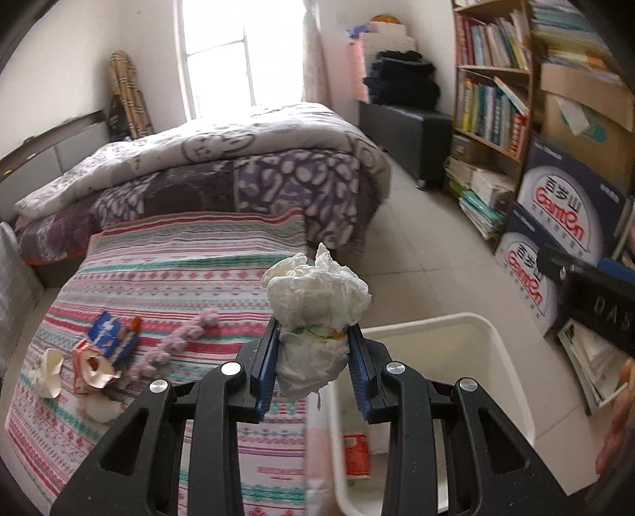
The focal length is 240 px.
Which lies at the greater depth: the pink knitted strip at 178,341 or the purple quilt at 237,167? The purple quilt, by depth.
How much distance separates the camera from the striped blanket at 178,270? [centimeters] Looks like 36.9 centimeters.
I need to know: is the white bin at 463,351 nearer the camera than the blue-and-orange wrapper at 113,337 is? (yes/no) no
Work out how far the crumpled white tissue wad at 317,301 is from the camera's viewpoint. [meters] The depth is 0.097 meters.
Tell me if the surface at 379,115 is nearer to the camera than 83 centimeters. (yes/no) no
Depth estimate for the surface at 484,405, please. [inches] That's 1.9 inches.
